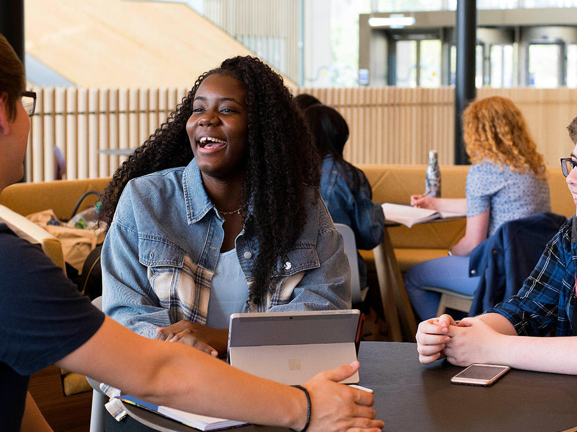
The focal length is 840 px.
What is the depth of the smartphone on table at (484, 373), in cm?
182.9
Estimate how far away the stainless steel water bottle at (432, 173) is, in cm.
525.4
